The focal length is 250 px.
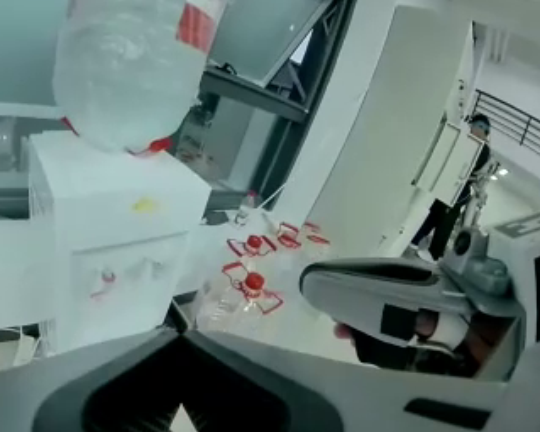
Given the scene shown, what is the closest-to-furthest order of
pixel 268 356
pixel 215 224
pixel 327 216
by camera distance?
pixel 268 356 → pixel 215 224 → pixel 327 216

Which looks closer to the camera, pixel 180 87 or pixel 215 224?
pixel 180 87

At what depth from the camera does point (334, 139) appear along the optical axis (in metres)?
1.514

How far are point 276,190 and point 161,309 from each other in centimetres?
125.6

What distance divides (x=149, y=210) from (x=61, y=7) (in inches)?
30.35

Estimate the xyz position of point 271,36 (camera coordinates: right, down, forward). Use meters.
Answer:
(0.066, -0.998, 1.282)

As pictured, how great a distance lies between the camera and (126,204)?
0.328m

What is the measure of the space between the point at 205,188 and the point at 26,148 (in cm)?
83.0

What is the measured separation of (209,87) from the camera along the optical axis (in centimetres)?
97.9

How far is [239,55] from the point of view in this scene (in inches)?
48.87

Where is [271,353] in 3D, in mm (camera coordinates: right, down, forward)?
(2, 44, 79)

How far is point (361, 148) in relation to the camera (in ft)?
4.703

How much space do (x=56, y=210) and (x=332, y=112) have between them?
1537 mm

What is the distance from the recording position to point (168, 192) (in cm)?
38.5

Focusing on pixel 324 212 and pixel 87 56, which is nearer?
pixel 87 56

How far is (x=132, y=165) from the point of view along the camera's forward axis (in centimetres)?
37.4

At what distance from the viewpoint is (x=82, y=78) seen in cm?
25.6

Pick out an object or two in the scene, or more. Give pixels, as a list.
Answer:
- upturned clear bottle [148,16]
- white water dispenser [114,236]
